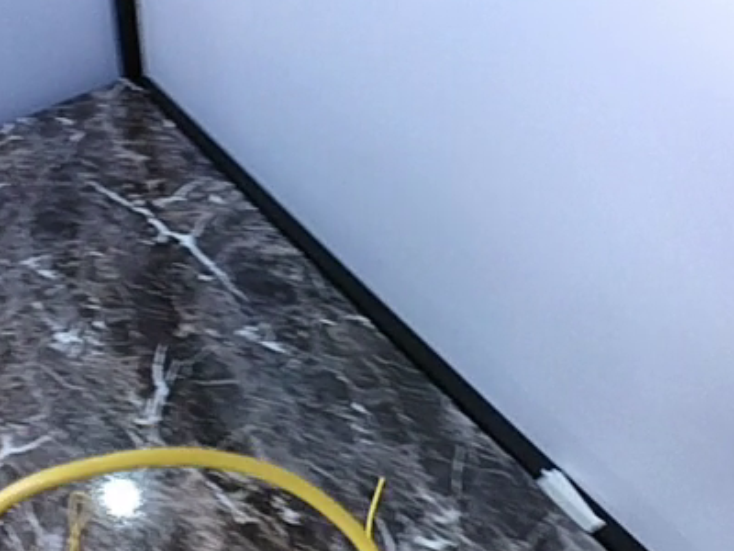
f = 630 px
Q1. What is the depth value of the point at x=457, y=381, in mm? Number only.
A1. 561

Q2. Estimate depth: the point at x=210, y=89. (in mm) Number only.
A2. 719

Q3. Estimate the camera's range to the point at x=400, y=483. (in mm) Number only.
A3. 469

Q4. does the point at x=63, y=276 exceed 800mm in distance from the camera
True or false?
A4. False.

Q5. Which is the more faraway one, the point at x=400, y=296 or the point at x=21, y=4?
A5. point at x=21, y=4

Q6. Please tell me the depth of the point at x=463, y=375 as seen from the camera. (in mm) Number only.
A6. 560

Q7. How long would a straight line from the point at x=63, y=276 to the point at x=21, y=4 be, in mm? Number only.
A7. 416

